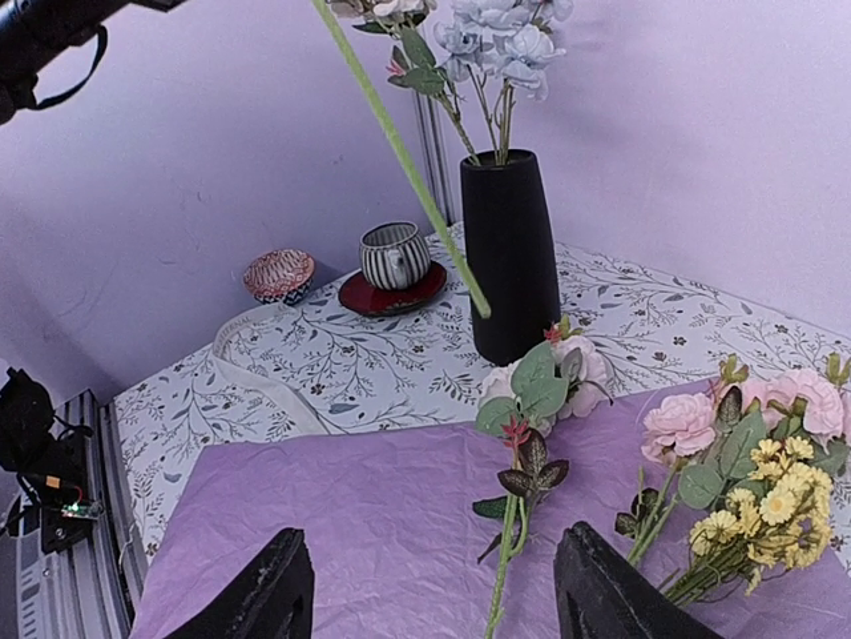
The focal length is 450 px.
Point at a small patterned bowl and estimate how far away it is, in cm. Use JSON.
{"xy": [279, 276], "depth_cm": 68.8}
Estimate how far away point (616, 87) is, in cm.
51.1
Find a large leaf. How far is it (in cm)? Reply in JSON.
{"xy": [701, 485], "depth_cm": 26.4}
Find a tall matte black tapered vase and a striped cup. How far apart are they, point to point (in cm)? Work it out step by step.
Tall matte black tapered vase: pixel (507, 216), depth: about 38.8 cm
Striped cup: pixel (394, 252), depth: about 59.1 cm
Gap in the image plane: about 11.4 cm
Depth gap = 59.1 - 38.8 = 20.3 cm
Straight-line distance = sqrt(gap in the image plane^2 + depth gap^2) = sqrt(11.4^2 + 20.3^2) = 23.3 cm
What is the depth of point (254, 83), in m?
0.60
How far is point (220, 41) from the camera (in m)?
0.54
